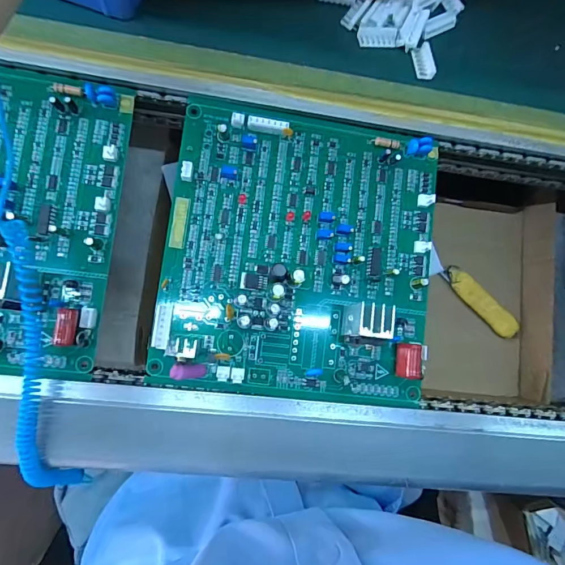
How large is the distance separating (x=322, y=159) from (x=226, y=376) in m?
0.158

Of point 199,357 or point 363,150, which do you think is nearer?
point 199,357

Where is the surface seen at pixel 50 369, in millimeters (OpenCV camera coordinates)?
(-131, 49, 218)

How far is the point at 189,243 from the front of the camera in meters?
0.249

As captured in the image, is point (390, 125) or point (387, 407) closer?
point (387, 407)

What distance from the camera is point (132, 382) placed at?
0.240 meters

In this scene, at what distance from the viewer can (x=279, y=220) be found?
0.848 feet

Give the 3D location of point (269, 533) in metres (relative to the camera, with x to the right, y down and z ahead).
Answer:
(-0.007, 0.132, 0.203)

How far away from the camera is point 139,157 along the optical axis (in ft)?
1.162

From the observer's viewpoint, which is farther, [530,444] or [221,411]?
[530,444]

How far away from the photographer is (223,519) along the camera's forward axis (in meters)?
0.311

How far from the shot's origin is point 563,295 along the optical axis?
0.399m

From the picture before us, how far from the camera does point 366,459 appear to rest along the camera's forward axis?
0.238m

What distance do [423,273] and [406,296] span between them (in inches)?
0.80

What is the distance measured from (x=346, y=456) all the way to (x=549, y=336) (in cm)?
24.3

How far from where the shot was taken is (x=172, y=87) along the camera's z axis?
0.844 feet

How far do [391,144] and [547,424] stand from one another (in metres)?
0.218

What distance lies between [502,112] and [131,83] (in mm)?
255

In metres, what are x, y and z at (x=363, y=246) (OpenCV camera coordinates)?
(0.055, -0.024, 0.263)

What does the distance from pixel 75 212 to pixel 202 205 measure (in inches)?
3.12

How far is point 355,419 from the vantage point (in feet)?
0.799
